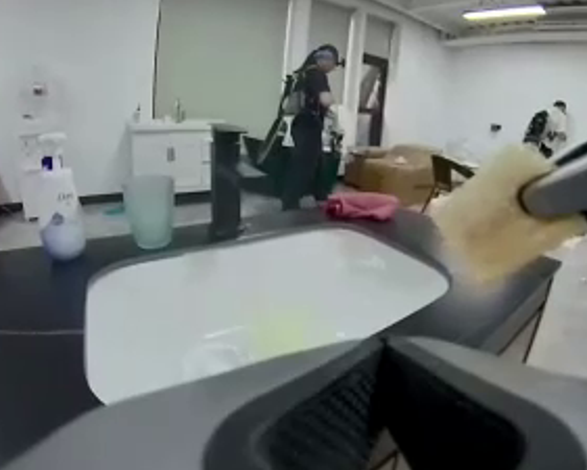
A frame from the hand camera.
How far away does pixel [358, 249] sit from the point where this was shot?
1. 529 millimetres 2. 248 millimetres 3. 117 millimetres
1
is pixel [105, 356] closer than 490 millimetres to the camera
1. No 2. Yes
2
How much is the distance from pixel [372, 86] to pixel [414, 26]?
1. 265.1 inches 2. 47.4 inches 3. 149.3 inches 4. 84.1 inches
2
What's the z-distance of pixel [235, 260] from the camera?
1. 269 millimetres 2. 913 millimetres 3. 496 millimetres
3
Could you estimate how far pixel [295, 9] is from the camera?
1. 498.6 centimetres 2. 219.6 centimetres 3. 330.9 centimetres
3
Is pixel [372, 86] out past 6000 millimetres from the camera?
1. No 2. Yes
1
